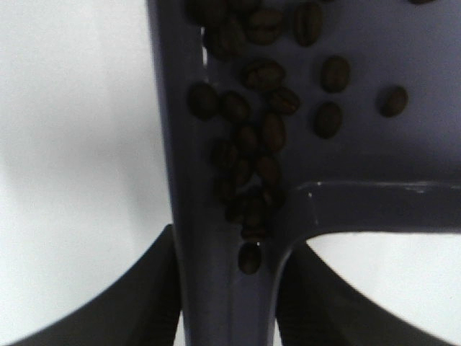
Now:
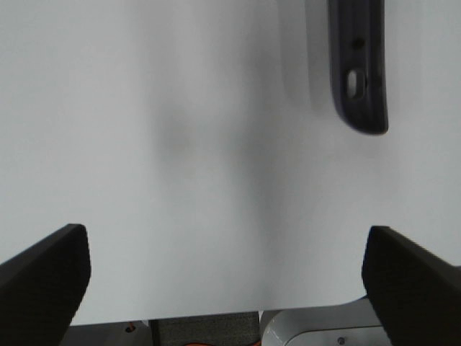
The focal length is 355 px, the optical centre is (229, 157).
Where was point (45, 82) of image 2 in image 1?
out of view
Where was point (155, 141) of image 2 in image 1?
out of view
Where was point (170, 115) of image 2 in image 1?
out of view
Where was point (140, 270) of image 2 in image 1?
out of view
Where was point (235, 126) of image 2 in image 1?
out of view
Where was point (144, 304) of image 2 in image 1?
out of view
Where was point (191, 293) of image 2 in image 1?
out of view
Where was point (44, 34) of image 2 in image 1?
out of view
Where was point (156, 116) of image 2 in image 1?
out of view
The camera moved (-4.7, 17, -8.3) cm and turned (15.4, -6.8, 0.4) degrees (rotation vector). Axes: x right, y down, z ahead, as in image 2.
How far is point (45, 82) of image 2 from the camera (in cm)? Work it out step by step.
In image 1: out of view, so can't triangulate
Depth ≈ 22.3 cm
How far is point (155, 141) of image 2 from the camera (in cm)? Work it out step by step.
In image 1: out of view, so can't triangulate
Depth ≈ 23.0 cm
